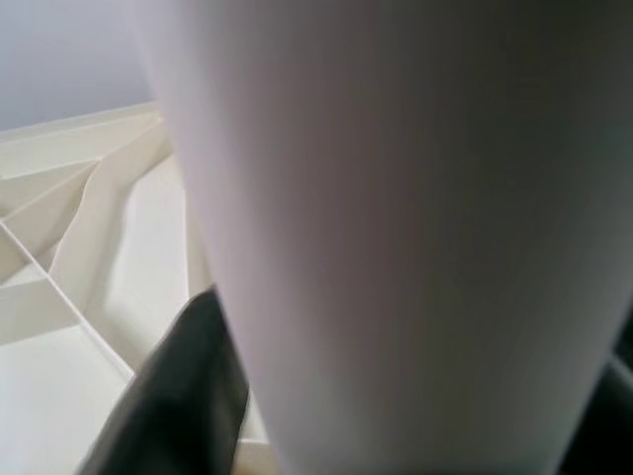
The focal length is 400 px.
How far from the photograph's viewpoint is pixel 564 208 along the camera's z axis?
5.0cm

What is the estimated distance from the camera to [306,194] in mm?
52

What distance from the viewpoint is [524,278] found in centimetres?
5.5

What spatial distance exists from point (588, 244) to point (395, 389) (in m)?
0.034

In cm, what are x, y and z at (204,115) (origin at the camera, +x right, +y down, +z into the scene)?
(-1.4, -1.4, 4.9)

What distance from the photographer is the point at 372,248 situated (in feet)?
0.173

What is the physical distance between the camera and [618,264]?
2.35 inches

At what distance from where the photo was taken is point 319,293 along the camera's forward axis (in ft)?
0.185

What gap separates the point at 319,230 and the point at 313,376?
0.080 feet

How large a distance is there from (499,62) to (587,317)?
4.2 centimetres

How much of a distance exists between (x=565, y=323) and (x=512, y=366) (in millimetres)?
10

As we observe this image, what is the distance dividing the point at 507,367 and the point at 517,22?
0.048 m

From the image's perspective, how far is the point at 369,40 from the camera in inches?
1.72

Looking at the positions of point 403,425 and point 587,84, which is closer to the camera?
point 587,84

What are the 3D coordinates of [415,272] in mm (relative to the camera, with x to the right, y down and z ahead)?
(13, 5, 54)

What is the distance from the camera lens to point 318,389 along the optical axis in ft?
0.205

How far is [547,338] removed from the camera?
61 millimetres

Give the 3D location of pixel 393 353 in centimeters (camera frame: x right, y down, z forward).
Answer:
(1.1, 1.8, 5.8)

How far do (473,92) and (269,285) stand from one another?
0.037 meters
